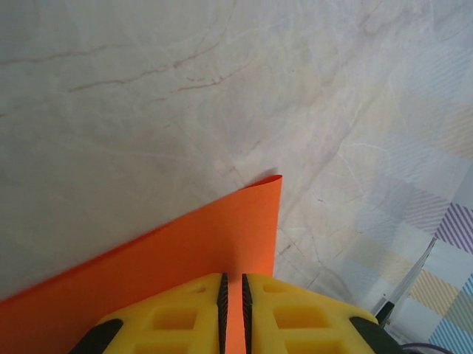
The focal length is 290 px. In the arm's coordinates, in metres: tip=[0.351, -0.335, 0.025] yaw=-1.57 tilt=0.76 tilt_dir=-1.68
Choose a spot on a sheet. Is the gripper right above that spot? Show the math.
Sheet: pixel (185, 251)
Spot straight below the gripper: (229, 282)
Error right in the image ≈ -0.014 m
Error up in the image ≈ 0.023 m
Image right, in the arm's axes = (cos(yaw), sin(yaw)) = (cos(-1.57), sin(-1.57)) = (0.001, -1.000)
Image up, in the arm's axes = (-sin(yaw), cos(yaw)) = (1.000, 0.001)
Move = error right × image right + error up × image up = -0.014 × (0.001, -1.000) + 0.023 × (1.000, 0.001) = (0.023, 0.014) m
Target = tip + move = (0.351, -0.335) + (0.023, 0.014) = (0.374, -0.321) m
Length of the move = √(0.023² + 0.014²) = 0.027 m
Lined up (within 0.02 m)? 0.027 ≥ 0.02, so no
